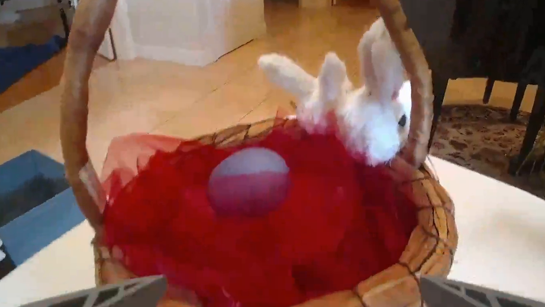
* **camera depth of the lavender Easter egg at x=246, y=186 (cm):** 22
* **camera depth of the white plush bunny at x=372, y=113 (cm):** 28
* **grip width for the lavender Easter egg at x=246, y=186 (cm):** 5
